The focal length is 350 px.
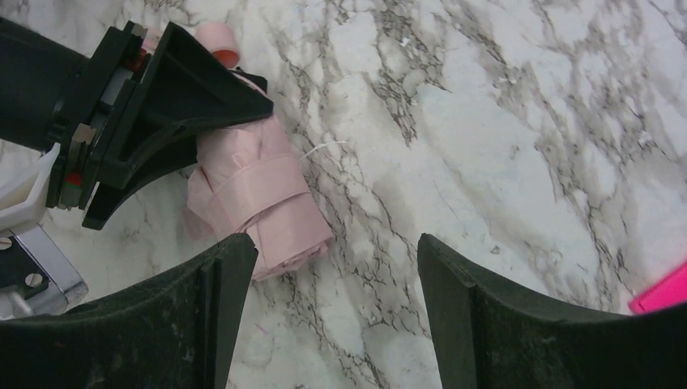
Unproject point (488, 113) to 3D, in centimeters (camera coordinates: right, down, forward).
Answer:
(11.5, -6.7, 28.4)

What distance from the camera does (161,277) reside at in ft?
0.317

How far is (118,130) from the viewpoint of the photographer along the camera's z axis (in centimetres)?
16.0

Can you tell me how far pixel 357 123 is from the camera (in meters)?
0.287

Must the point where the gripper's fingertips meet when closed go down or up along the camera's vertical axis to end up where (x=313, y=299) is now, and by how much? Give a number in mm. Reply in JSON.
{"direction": "down", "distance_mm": 59}

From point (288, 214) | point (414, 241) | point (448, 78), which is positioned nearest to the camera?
point (288, 214)

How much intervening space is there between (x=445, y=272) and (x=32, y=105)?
197mm

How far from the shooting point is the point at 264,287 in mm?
268

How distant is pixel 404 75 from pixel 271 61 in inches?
4.46

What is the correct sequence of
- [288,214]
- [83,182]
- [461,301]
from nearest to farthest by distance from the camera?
[461,301], [83,182], [288,214]

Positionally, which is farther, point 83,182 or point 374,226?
point 374,226

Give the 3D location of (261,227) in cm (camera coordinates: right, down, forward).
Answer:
(-5.2, 1.9, 21.6)

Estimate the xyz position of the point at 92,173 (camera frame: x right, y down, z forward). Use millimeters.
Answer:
(-114, -10, 157)

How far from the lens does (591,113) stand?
28.0 centimetres

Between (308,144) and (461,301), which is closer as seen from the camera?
(461,301)

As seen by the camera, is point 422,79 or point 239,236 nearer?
point 239,236

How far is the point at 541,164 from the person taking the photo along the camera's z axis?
275 millimetres

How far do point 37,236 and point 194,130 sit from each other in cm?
8.8

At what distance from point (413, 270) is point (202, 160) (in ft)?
0.553

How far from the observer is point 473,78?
28.9cm

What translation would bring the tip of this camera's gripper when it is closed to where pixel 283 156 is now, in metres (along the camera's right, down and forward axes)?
(-0.036, -0.046, 0.087)

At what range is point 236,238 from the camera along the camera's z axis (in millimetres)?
135

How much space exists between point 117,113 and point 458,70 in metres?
0.246

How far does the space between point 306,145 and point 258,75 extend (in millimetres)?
64

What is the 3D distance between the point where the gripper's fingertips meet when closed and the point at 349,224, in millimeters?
125

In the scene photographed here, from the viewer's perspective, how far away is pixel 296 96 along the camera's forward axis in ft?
0.962

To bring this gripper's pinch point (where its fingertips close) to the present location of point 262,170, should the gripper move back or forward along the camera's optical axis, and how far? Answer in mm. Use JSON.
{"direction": "forward", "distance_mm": 73}
